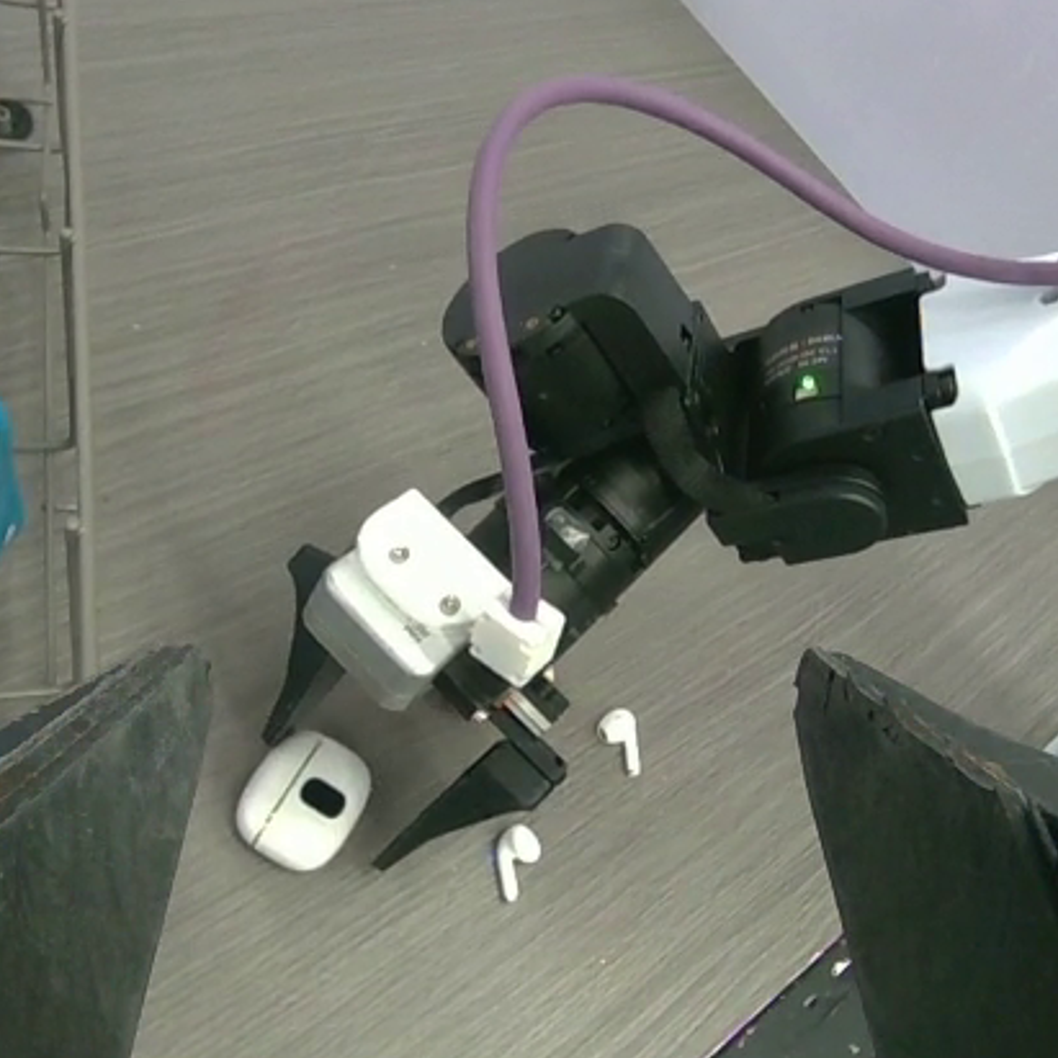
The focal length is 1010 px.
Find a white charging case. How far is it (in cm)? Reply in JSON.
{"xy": [302, 804], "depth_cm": 39.6}
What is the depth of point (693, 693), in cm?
51.6
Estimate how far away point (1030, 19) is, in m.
0.698
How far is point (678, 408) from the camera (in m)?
0.314
